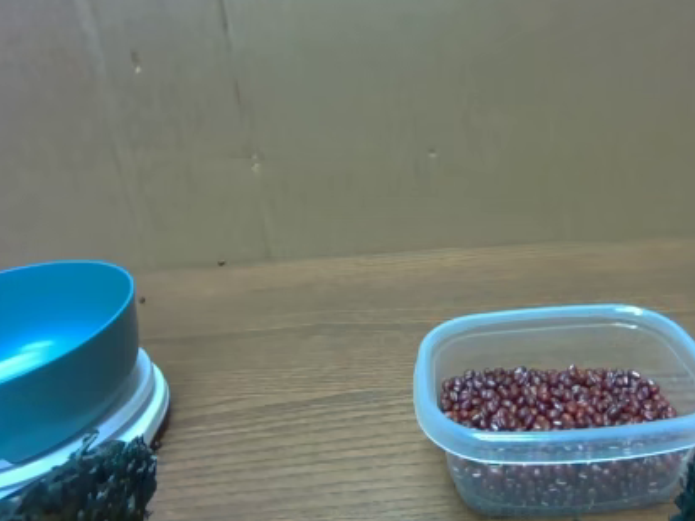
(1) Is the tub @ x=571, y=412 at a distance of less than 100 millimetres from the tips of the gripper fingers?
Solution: Nope.
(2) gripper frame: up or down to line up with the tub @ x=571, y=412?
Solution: Down.
